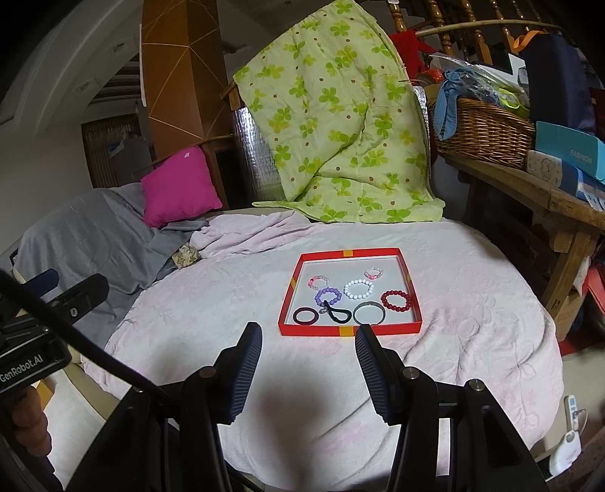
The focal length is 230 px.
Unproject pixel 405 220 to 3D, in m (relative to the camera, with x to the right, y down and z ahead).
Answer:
(0.370, -0.171, 0.800)

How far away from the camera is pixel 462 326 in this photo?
0.367 meters

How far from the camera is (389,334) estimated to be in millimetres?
393

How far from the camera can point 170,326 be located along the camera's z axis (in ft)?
1.675

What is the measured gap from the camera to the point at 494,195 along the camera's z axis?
2.825ft

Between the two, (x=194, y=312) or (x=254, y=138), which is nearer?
(x=194, y=312)

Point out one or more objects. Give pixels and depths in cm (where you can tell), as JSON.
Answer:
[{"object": "magenta pillow", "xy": [177, 187], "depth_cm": 89.5}, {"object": "green clover quilt", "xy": [340, 113], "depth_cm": 88.7}, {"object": "shallow red tray", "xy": [291, 287], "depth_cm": 52.8}, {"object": "dark bangle", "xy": [305, 316]}, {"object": "clear grey bangle", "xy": [369, 313]}, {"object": "wicker basket", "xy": [483, 130], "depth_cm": 49.8}]

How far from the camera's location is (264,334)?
0.452 m

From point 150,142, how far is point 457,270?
5.262 m

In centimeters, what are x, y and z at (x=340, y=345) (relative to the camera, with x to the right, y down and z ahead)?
(6.1, 14.0, 39.6)

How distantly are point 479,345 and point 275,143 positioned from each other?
1161 millimetres

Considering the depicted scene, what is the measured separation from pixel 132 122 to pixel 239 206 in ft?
14.714

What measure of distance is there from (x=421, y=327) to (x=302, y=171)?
892mm

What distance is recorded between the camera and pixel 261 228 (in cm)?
82.4

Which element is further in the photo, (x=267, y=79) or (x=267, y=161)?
(x=267, y=161)

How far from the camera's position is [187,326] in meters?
0.504

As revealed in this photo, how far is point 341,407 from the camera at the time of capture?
29.8cm

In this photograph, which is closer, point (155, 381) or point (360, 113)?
point (155, 381)
